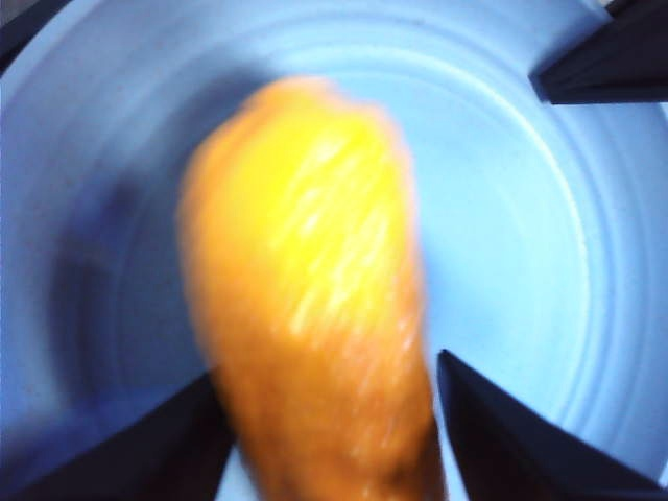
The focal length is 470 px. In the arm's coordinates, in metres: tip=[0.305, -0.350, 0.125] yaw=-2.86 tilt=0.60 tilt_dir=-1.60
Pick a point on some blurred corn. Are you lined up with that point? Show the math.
Blurred corn: pixel (314, 302)
Where the gripper would land if lowered straight down: (345, 364)
Gap right in the picture ≈ -0.012 m
Gap up in the picture ≈ 0.014 m
Picture right, in the arm's axes = (cos(yaw), sin(yaw)) = (cos(-2.86), sin(-2.86)) = (-0.961, -0.278)
Picture up, in the arm's axes = (-sin(yaw), cos(yaw)) = (0.278, -0.961)
Move = gap right × picture right + gap up × picture up = -0.012 × (-0.961, -0.278) + 0.014 × (0.278, -0.961) = (0.015, -0.010) m
Target = tip + move = (0.305, -0.350) + (0.015, -0.010) = (0.320, -0.360) m
Length of the move = √(0.015² + (-0.010)²) = 0.018 m
Lined up (within 0.02 m)? 0.018 < 0.02, so yes
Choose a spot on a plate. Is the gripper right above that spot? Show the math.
Plate: pixel (544, 261)
Where the gripper would land if lowered straight down: (345, 364)
Gap right in the picture ≈ 0.076 m
Gap up in the picture ≈ 0.034 m
Picture right, in the arm's axes = (cos(yaw), sin(yaw)) = (cos(-2.86), sin(-2.86)) = (-0.961, -0.278)
Picture up, in the arm's axes = (-sin(yaw), cos(yaw)) = (0.278, -0.961)
Move = gap right × picture right + gap up × picture up = 0.076 × (-0.961, -0.278) + 0.034 × (0.278, -0.961) = (-0.064, -0.054) m
Target = tip + move = (0.305, -0.350) + (-0.064, -0.054) = (0.241, -0.404) m
Length of the move = √((-0.064)² + (-0.054)²) = 0.084 m
Lined up (within 0.02 m)? 0.084 ≥ 0.02, so no
